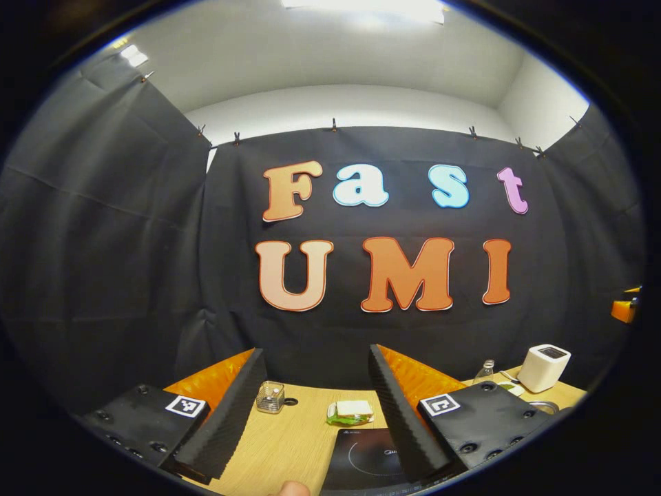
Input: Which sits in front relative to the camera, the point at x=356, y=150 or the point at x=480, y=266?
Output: point at x=480, y=266
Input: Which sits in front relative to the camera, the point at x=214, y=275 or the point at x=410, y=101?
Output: point at x=214, y=275
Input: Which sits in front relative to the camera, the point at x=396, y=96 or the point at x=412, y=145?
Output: point at x=412, y=145
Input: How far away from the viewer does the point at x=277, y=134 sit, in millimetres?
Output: 1069
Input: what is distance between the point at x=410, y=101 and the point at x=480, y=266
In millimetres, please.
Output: 1563
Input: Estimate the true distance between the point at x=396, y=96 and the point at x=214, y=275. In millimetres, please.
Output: 2057
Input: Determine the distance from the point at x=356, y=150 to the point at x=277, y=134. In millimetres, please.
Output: 481
